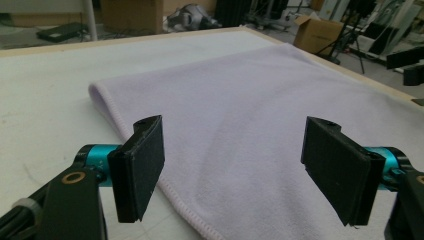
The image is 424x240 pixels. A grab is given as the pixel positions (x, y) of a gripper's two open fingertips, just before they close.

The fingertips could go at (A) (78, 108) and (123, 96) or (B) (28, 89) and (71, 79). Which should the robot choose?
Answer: A

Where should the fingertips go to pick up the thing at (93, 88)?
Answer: [[81, 107], [125, 99]]

